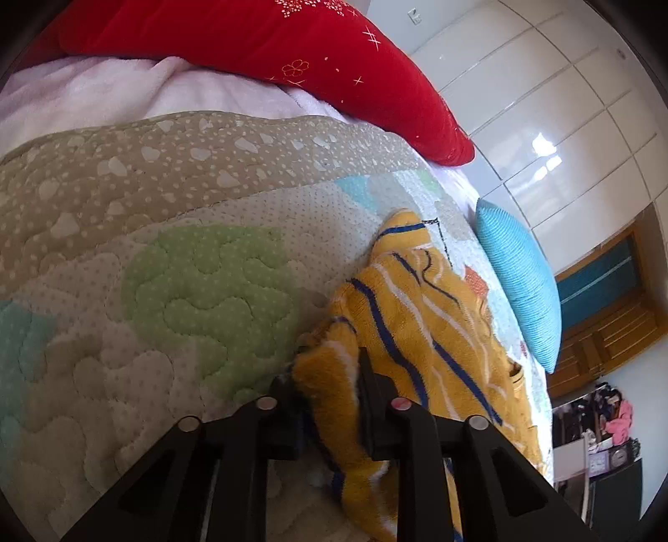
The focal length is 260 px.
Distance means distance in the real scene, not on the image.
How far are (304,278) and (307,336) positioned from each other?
0.033 metres

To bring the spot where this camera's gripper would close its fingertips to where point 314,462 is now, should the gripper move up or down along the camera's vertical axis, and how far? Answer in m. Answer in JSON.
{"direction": "down", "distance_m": 0.039}

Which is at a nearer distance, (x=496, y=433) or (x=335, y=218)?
(x=496, y=433)

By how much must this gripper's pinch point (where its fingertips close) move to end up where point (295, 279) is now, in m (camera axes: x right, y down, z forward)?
(-0.019, -0.041, 0.005)

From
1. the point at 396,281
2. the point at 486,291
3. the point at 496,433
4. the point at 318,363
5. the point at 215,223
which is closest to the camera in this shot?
the point at 496,433

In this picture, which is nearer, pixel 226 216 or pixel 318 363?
pixel 318 363

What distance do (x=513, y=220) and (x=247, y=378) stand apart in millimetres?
586

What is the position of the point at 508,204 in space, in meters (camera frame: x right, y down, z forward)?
(1.344, -0.627, 1.519)

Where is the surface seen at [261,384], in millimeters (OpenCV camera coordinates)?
(-28, 40, 98)

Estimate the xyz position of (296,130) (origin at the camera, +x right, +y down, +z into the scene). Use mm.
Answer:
(-31, -144, 203)

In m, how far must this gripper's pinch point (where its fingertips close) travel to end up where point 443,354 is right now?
0.067

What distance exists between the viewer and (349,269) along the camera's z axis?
0.168 m

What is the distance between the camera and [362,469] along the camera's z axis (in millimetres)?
73

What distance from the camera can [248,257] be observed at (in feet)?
0.393

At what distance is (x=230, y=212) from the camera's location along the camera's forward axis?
12.4 centimetres

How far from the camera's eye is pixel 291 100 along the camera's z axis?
0.824 feet

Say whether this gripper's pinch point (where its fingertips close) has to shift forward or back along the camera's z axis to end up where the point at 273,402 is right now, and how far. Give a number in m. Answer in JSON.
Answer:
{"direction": "back", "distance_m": 0.052}

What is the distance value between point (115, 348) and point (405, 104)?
1.629 ft

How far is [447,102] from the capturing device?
56.82 inches

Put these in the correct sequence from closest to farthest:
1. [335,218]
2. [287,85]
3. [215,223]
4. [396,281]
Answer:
[215,223] → [396,281] → [335,218] → [287,85]

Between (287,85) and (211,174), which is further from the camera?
(287,85)

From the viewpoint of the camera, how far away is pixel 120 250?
0.077 meters

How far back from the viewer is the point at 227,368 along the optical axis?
0.298ft

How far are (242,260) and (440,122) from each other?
1.930 ft

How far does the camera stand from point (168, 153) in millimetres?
110

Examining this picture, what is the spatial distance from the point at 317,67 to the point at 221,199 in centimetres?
25.0

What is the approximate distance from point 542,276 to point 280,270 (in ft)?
1.839
